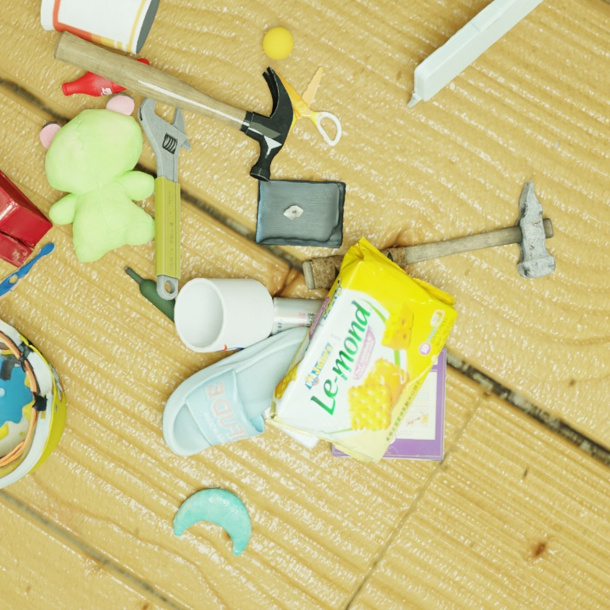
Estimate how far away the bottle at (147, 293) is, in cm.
103.7
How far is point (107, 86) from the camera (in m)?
1.011
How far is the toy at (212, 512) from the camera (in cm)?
103.8
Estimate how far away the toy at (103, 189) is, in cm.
100.4
